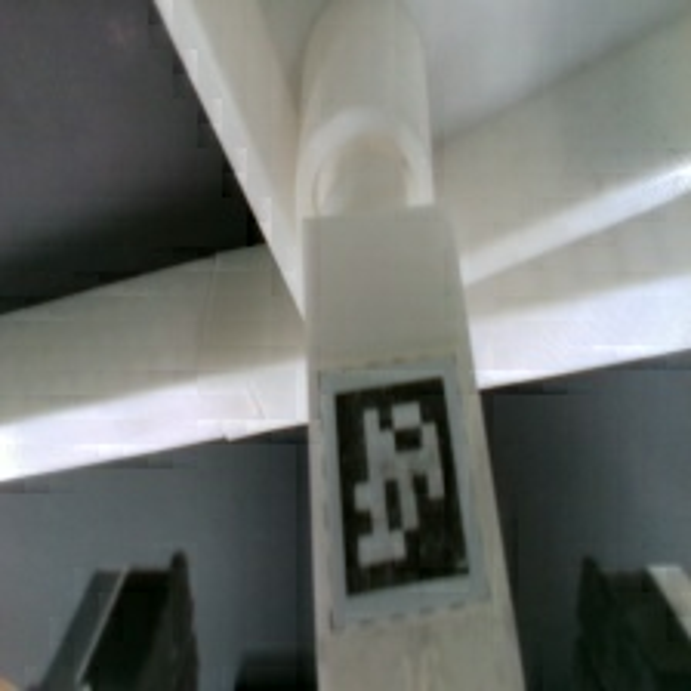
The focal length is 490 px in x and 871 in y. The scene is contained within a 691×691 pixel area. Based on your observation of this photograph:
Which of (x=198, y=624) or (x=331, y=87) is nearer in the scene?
(x=331, y=87)

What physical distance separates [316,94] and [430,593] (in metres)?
0.073

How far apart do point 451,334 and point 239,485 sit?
0.184 m

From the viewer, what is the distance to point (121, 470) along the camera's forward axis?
0.816 ft

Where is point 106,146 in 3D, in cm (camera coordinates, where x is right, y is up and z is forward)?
(-7.4, 3.3, 14.9)

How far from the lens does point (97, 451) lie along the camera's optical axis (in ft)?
0.579

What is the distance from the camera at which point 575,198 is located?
0.420ft

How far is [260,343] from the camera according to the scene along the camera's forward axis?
0.155 metres

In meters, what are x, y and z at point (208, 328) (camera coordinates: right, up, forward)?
(-0.047, 0.002, 0.162)

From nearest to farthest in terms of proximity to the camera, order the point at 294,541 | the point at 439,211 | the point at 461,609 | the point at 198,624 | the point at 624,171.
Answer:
the point at 461,609 < the point at 439,211 < the point at 624,171 < the point at 294,541 < the point at 198,624

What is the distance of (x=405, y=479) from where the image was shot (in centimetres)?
8.4

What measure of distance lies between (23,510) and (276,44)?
0.241 meters

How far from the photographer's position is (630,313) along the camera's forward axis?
134 millimetres

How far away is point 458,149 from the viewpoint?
144mm

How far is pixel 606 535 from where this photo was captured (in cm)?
27.1

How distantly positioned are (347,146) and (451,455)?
5.0 cm

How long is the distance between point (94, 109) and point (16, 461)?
88 mm

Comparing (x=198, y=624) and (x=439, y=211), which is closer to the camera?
(x=439, y=211)

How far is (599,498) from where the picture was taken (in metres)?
0.252

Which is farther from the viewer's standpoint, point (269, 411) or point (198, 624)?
point (198, 624)

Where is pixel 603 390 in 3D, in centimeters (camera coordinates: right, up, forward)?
(10.6, -1.2, 20.5)

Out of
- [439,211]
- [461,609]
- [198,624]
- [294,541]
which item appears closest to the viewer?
[461,609]

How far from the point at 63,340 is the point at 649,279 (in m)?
0.188
